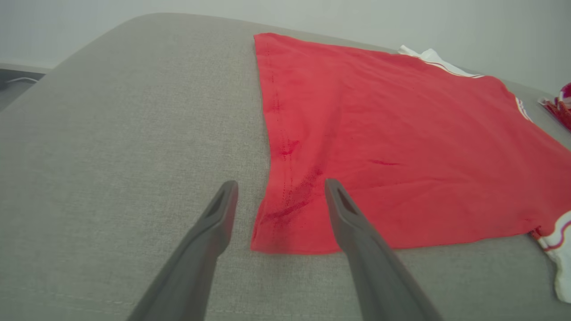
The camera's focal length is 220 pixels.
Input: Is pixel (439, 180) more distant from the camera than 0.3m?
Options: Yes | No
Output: No
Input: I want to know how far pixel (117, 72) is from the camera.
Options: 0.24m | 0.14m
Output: 0.24m
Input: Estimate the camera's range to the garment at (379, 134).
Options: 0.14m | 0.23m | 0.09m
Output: 0.23m
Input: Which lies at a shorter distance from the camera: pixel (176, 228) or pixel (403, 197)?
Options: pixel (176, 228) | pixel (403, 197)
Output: pixel (176, 228)
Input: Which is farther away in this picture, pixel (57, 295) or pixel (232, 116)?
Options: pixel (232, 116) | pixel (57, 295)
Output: pixel (232, 116)
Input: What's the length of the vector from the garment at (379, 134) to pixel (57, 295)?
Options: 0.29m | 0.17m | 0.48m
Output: 0.29m
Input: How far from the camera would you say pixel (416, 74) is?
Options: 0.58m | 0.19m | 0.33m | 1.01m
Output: 0.33m
